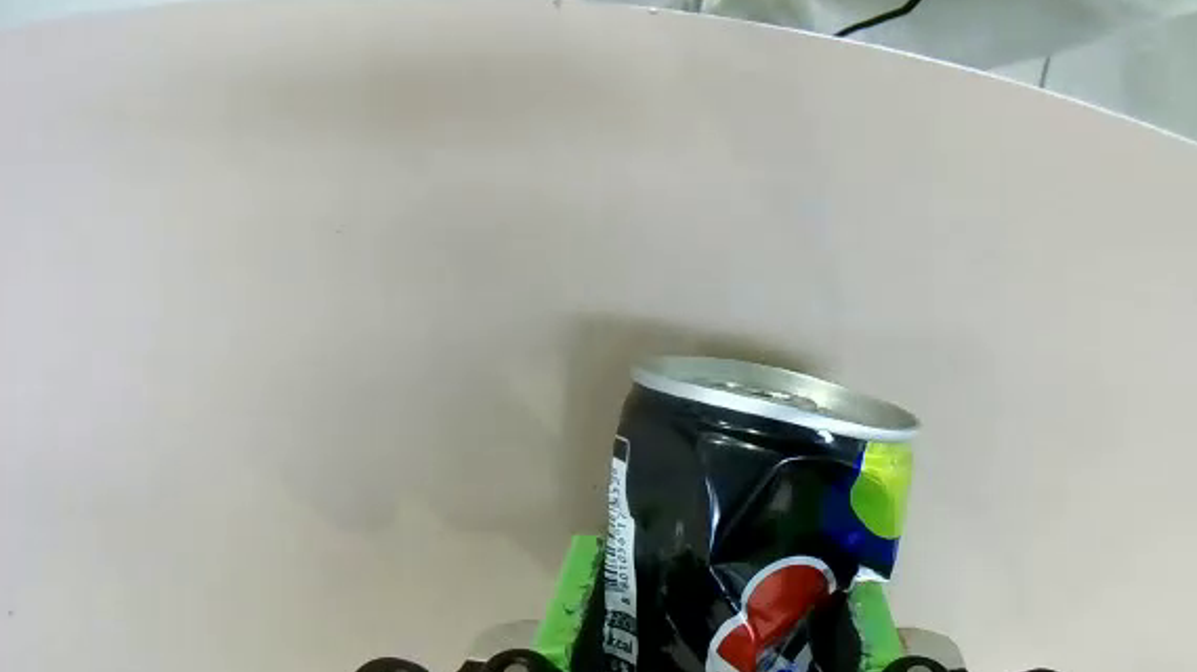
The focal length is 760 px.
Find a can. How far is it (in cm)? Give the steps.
Location: (759, 479)
Endpoints: (604, 590), (887, 611)
Size in the image = sqrt((887 - 604)^2 + (611 - 590)^2) = 284 px
Real size: about 5.0 cm
Distance from the camera = focal length * real size / size in the image = 760 * 5.0 / 284 = 13.4 cm
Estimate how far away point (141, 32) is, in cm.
11.8
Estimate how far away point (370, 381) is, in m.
0.14
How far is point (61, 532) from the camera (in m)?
0.13
